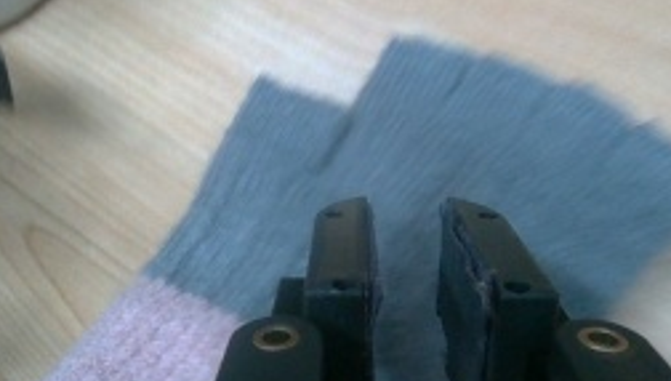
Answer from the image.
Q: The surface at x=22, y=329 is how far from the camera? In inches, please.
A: About 7 in from the camera.
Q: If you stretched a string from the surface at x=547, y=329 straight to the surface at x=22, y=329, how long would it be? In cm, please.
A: I get 15 cm.
